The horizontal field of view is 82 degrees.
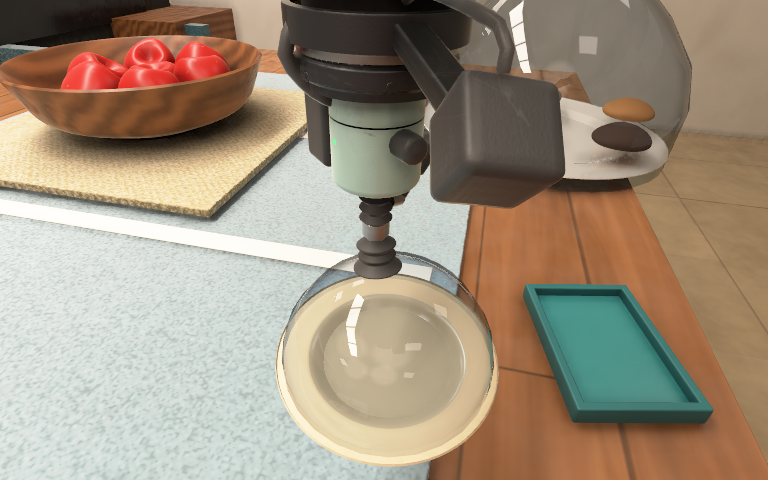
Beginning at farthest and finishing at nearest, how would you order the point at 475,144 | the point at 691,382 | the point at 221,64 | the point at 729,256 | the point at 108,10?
the point at 108,10
the point at 729,256
the point at 221,64
the point at 691,382
the point at 475,144

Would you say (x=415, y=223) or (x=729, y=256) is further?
(x=729, y=256)

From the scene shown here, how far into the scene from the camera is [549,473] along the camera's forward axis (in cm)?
31.5

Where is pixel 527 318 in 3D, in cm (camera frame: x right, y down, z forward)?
(14.3, 7.8, 44.4)

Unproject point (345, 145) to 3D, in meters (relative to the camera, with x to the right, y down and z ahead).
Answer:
(-0.015, -0.038, 0.177)

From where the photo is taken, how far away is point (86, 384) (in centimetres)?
36.1

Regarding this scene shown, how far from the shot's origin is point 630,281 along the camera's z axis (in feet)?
1.626

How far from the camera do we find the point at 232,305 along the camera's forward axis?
1.447 feet

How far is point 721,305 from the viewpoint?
158.6 cm

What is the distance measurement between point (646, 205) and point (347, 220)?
6.862 feet

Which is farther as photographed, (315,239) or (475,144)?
(315,239)

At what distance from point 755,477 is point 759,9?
10.974ft

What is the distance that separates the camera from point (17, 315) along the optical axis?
1.390 ft

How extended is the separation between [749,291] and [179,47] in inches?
79.32

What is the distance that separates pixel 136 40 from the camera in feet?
2.936

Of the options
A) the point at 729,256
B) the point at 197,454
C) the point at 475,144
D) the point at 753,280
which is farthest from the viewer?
the point at 729,256

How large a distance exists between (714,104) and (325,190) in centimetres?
329.4

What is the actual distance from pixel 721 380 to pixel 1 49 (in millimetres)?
2384

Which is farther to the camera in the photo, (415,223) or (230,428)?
(415,223)

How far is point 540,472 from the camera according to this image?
1.035ft

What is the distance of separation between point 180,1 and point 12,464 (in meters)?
2.981

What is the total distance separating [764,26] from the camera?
103.57 inches

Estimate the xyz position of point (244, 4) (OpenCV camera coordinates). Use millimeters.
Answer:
(-807, -1362, 2572)
